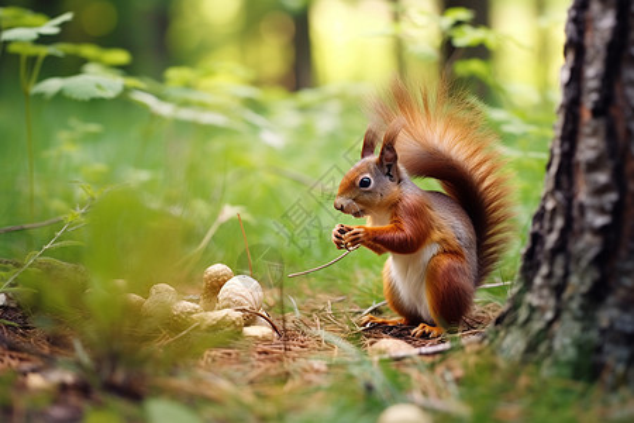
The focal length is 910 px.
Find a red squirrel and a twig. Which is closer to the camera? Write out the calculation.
Red squirrel: at (429, 217), depth ≈ 80.2 cm
Twig: at (433, 348), depth ≈ 68.4 cm
Compare the depths: 68.4 < 80.2
Closer: twig
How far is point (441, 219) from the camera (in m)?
0.805
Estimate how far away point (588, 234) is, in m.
0.621
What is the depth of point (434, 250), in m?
0.797
